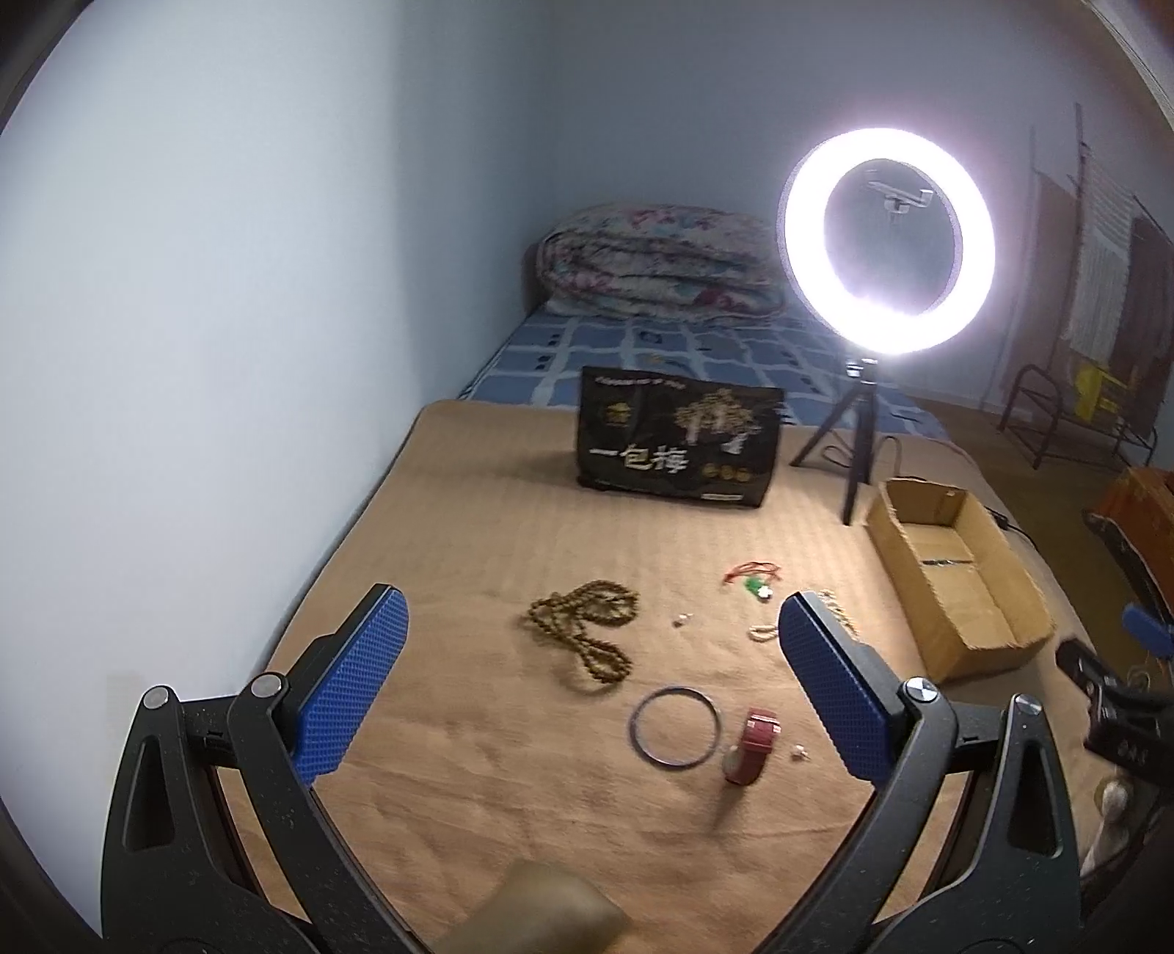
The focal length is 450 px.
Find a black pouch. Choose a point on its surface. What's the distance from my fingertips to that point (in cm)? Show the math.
Where the fingertips would meet: pixel (587, 580), depth ≈ 13.1 cm
Black pouch: pixel (666, 435), depth ≈ 50.7 cm
Forward = object depth - fingertip depth = 50.7 - 13.1 = 37.6 cm
Right of the fingertips ≈ 8.8 cm
Down from the fingertips ≈ -6.5 cm
Straight-line distance = sqrt(forward^2 + right^2 + down^2) = sqrt(37.6^2 + 8.8^2 + (-6.5)^2) = 39.2 cm
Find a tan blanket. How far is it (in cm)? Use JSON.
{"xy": [486, 753], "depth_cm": 27.4}
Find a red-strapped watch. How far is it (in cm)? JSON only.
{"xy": [743, 763], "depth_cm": 23.3}
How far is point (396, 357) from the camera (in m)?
0.57
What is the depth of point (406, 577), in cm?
40.8
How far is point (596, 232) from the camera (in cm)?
106.9
